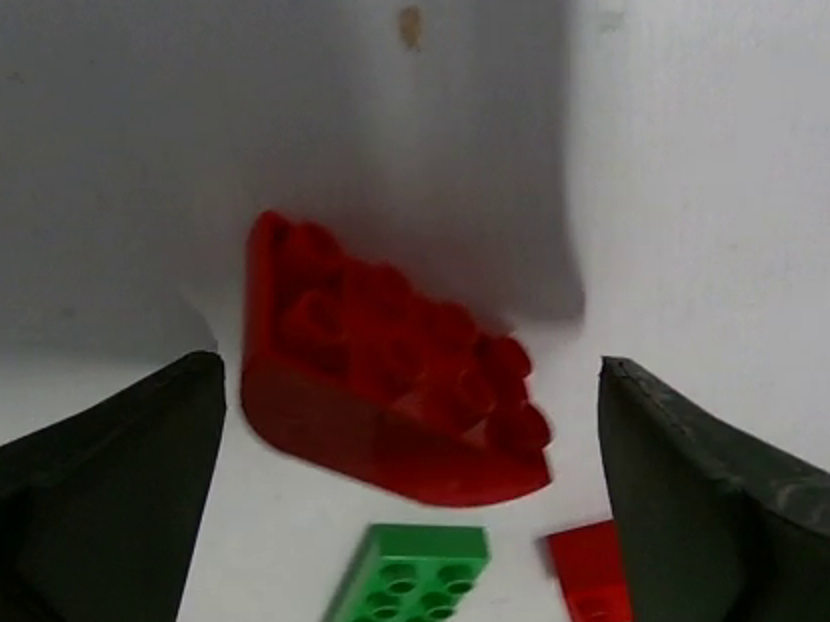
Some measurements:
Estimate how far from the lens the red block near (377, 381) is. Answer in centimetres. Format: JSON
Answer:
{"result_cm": 12.3}
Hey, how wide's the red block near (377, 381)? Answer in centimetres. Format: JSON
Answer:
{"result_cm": 3.5}
